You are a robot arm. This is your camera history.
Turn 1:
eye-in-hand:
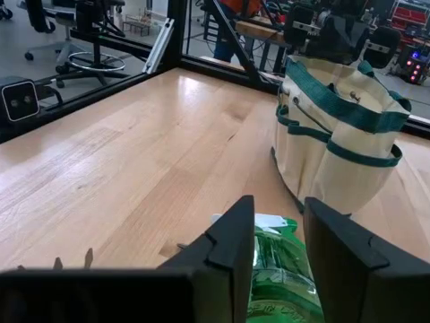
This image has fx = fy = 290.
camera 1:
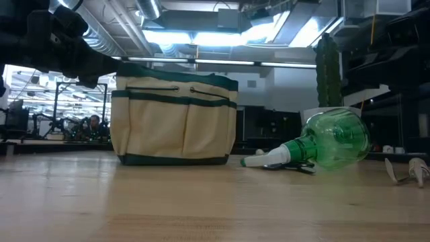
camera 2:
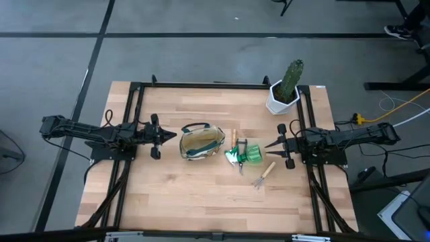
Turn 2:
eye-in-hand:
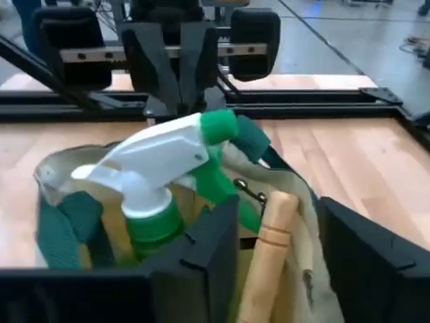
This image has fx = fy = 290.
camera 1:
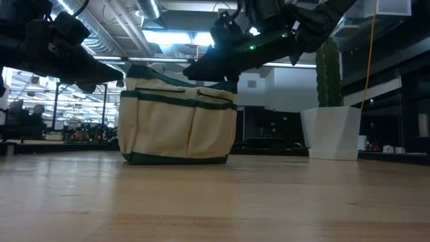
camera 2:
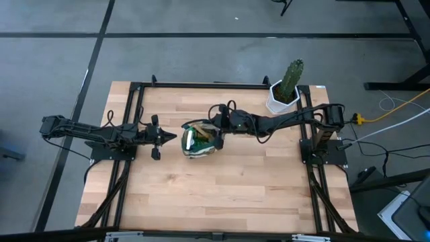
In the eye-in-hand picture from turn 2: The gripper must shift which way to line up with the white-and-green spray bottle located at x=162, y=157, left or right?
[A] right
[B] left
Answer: B
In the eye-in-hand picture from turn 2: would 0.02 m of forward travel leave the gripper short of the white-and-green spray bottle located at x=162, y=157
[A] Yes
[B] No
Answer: A
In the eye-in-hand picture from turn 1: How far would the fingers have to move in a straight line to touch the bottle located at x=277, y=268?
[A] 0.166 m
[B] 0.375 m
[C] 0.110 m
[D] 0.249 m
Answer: C
